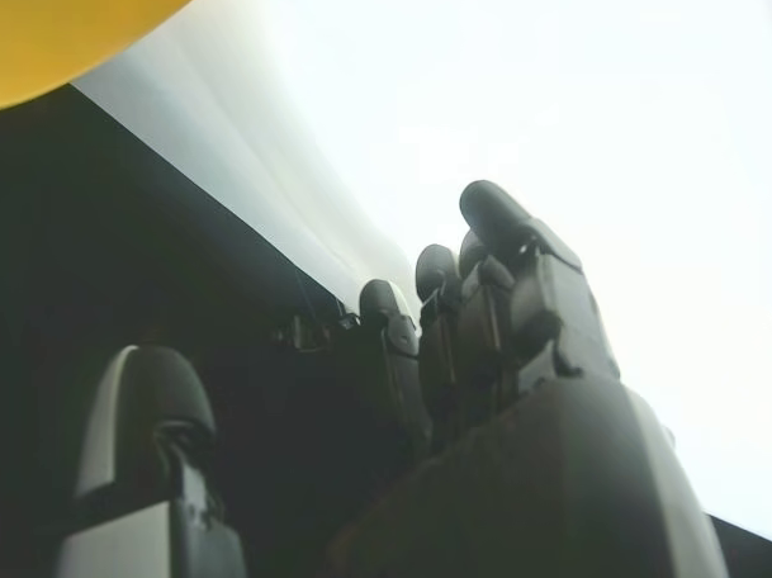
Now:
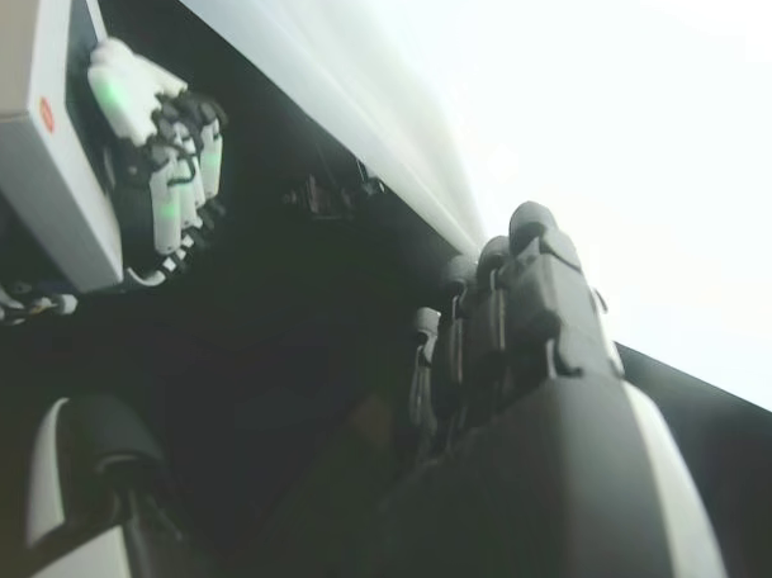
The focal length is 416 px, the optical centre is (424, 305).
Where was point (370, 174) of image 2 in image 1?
[347, 310]
